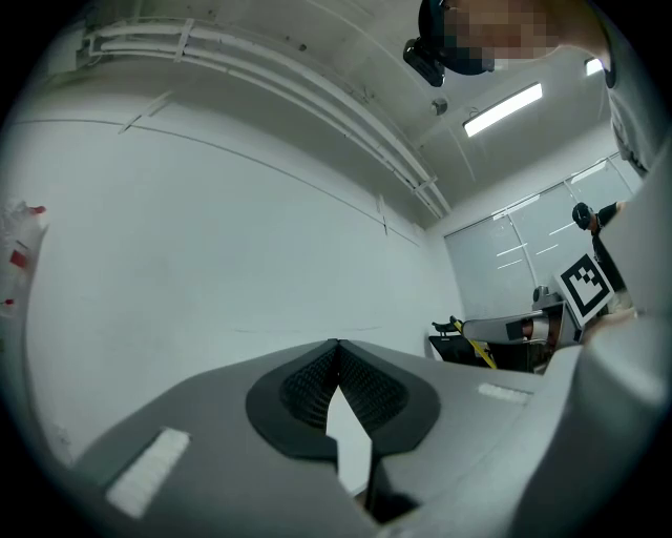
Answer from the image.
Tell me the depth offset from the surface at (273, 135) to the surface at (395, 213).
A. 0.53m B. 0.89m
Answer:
B
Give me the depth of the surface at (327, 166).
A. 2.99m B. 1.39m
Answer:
B
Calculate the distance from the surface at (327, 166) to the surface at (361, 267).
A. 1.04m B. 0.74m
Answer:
A
